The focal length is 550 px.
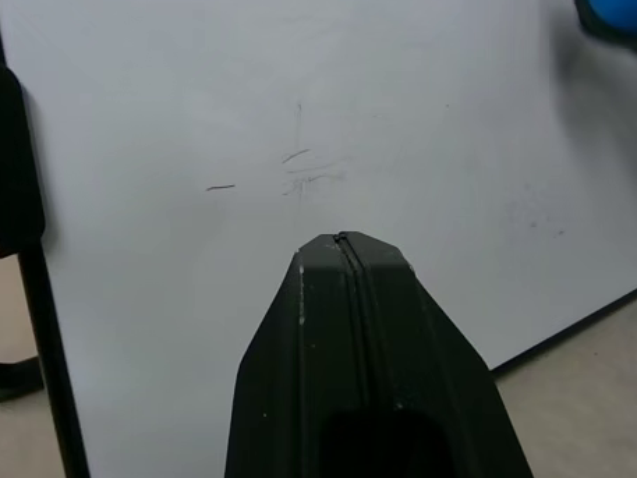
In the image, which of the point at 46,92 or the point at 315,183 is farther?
the point at 315,183

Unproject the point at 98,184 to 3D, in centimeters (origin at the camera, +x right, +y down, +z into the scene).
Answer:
(-4.5, -1.1, 10.9)

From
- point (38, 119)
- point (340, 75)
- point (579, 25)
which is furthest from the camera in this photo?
point (579, 25)

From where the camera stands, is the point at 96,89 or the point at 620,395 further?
the point at 620,395

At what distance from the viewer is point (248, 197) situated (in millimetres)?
128

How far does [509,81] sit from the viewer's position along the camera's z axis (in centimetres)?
16.9

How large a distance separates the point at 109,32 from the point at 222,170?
38 mm

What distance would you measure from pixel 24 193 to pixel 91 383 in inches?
1.95

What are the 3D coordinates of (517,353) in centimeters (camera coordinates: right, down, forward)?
(6.9, 4.0, 19.9)

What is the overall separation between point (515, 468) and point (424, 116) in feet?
0.361

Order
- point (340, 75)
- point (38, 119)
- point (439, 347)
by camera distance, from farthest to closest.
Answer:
point (340, 75)
point (38, 119)
point (439, 347)

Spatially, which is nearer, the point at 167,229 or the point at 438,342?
the point at 438,342

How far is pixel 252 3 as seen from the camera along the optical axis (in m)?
0.122

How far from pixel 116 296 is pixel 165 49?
0.183 feet

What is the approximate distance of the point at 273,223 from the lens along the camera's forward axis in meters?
0.137

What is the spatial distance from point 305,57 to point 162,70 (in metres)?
0.036

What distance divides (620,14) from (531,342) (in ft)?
0.368

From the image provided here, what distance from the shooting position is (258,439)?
0.064 metres

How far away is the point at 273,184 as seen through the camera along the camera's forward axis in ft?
0.432

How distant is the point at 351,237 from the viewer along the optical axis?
0.093 meters

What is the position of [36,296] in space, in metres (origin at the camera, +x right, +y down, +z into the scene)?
(-0.058, 0.012, 0.110)

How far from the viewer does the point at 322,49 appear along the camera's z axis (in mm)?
133

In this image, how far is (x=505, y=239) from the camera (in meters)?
0.181
